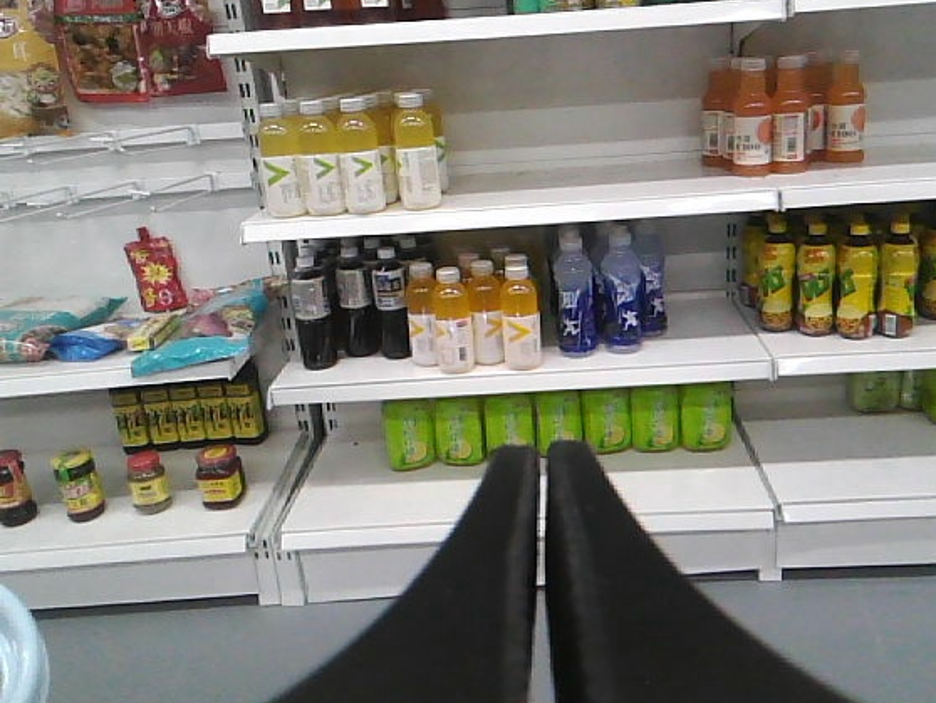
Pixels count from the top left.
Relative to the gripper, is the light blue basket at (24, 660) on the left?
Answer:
Yep.
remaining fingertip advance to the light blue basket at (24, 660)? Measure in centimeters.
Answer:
Roughly 15 centimeters.
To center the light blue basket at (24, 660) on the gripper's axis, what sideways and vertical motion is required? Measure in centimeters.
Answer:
20 centimeters to the left; 18 centimeters down.
